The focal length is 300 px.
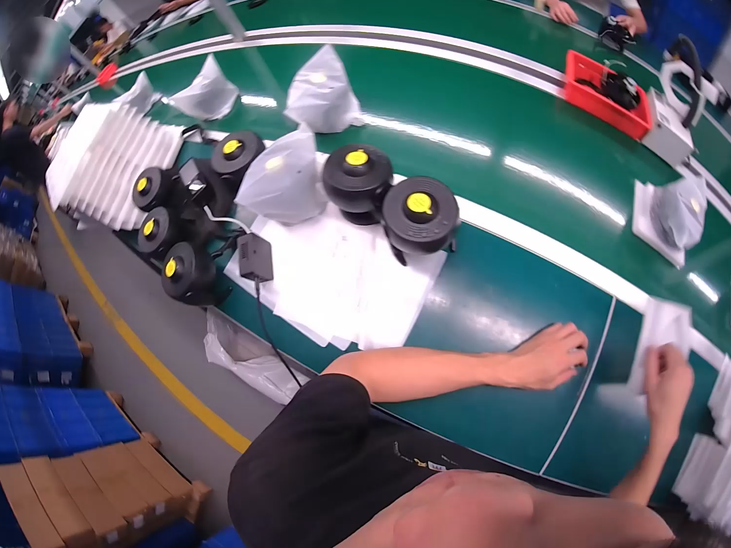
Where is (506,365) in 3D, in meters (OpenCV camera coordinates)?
(0.206, 0.132, 0.390)

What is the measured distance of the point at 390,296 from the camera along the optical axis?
19.67 inches

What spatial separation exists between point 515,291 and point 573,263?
4.90 inches

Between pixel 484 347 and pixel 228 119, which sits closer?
pixel 484 347

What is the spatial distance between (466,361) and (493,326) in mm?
88

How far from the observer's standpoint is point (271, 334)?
526 millimetres

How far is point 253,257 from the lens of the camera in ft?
1.635

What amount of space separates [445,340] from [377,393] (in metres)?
0.147

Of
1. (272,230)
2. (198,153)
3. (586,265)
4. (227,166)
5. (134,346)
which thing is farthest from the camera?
(134,346)

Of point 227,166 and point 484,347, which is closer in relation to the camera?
point 484,347

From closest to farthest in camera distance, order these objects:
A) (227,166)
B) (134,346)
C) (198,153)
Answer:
1. (227,166)
2. (198,153)
3. (134,346)

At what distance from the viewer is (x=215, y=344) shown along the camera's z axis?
1014 millimetres

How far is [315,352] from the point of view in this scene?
50.7 cm

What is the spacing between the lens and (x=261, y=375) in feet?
3.220

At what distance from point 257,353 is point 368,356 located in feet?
2.808

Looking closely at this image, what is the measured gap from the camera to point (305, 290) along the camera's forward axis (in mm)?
531

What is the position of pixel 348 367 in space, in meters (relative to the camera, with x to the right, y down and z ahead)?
(-0.024, 0.129, 0.402)

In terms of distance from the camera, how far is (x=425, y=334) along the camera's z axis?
0.479m

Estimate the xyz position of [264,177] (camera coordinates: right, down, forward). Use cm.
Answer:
(-15.8, -15.3, 44.0)

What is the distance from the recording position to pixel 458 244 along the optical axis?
0.491 metres

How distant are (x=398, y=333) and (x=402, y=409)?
0.125 metres

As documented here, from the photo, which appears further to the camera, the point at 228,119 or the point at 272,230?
the point at 228,119

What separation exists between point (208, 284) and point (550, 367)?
60.9cm
